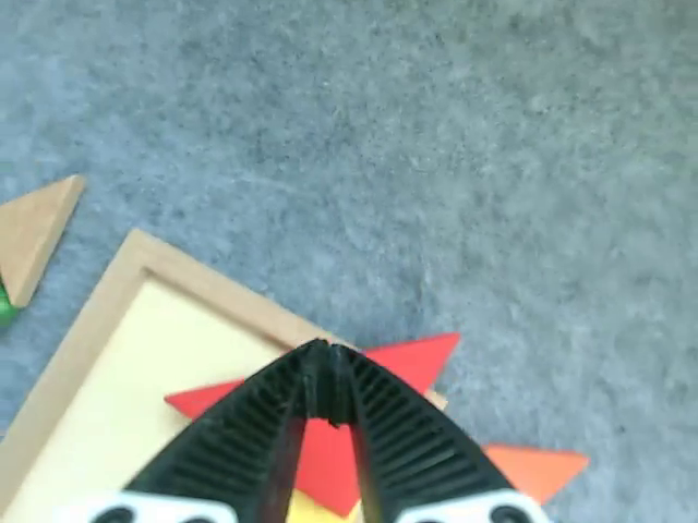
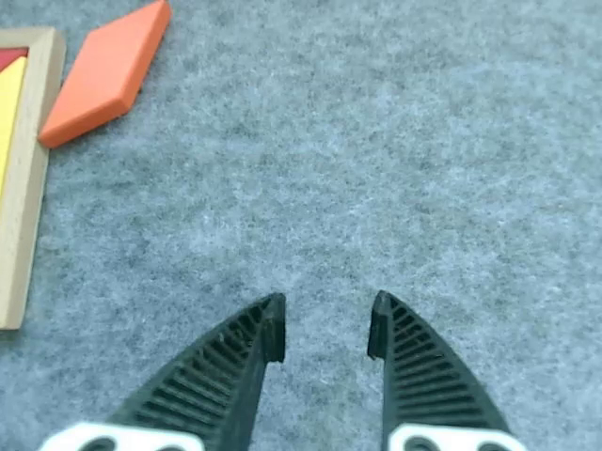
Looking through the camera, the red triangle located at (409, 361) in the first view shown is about 0.154 meters away.
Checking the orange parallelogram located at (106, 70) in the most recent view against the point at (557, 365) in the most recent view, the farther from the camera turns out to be the orange parallelogram located at (106, 70) in the most recent view.
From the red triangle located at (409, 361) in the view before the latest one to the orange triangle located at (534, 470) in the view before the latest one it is 0.056 meters.
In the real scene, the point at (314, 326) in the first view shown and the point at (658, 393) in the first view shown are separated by 0.123 meters, point to point.
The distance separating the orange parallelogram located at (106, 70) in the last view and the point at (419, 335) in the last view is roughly 0.149 meters.
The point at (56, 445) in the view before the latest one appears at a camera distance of 0.164 meters.
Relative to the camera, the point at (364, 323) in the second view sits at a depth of 0.144 meters.
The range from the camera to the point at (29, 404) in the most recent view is 0.142 meters.
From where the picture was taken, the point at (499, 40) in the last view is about 0.170 meters away.
